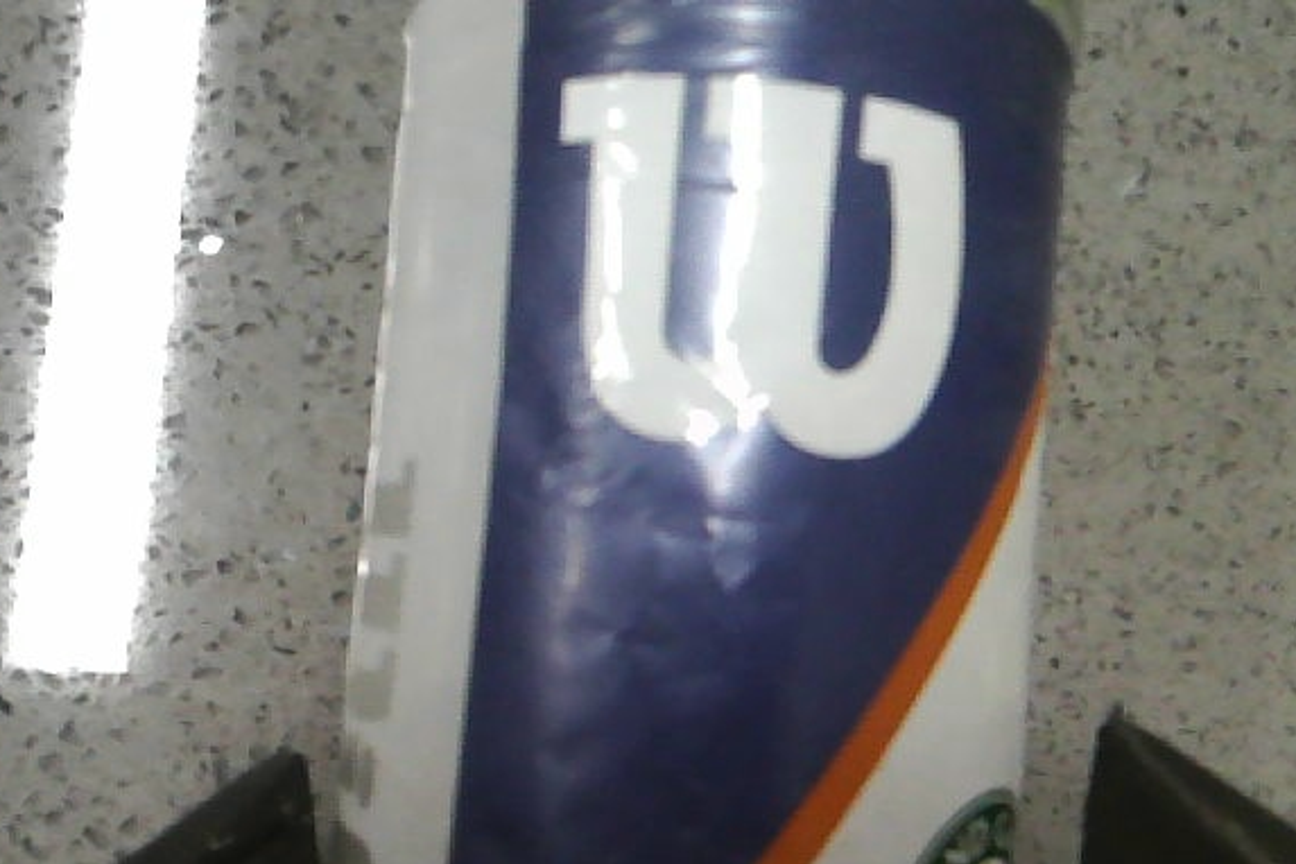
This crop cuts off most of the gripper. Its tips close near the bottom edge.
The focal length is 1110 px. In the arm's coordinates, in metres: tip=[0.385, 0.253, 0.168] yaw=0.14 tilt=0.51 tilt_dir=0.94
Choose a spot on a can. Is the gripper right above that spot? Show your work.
Can: at (681, 758)
Spot straight below the gripper: (711, 822)
Offset right in the picture ≈ -0.015 m
Offset up in the picture ≈ 0.014 m
Picture right, in the arm's axes = (cos(yaw), sin(yaw)) = (cos(0.14), sin(0.14)) = (0.990, 0.140)
Picture up, in the arm's axes = (-sin(yaw), cos(yaw)) = (-0.140, 0.990)
Move = offset right × picture right + offset up × picture up = -0.015 × (0.990, 0.140) + 0.014 × (-0.140, 0.990) = (-0.017, 0.012) m
Target = tip + move = (0.385, 0.253) + (-0.017, 0.012) = (0.368, 0.265) m
Distance to move = √((-0.017)² + 0.012²) = 0.021 m
Lined up (within 0.02 m)? 0.021 ≥ 0.02, so no
